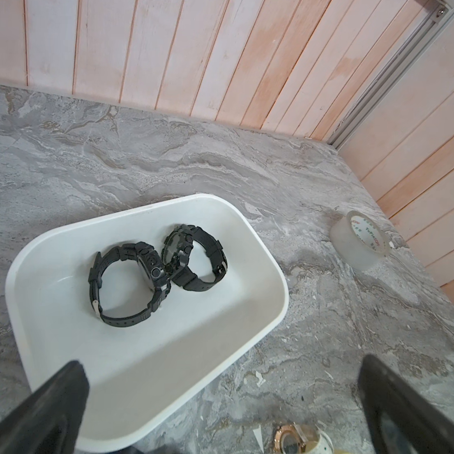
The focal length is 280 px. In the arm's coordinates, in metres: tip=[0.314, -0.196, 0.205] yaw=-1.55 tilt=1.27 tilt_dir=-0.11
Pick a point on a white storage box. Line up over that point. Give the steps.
White storage box: at (133, 388)
Where the gripper would land: (142, 431)
Error right in the picture ≈ -0.002 m
Error up in the picture ≈ 0.036 m
Picture right, in the arm's axes = (cos(yaw), sin(yaw)) = (cos(-1.55), sin(-1.55)) = (0.021, -1.000)
Picture up, in the arm's axes = (-sin(yaw), cos(yaw)) = (1.000, 0.021)
Move = error right × picture right + error up × picture up = -0.002 × (0.021, -1.000) + 0.036 × (1.000, 0.021) = (0.036, 0.003) m
Goal = tip + move = (0.314, -0.196) + (0.036, 0.003) = (0.350, -0.193) m
Distance to move = √(0.036² + 0.003²) = 0.036 m
Lined up to begin with (within 0.02 m)? 0.036 ≥ 0.02, so no
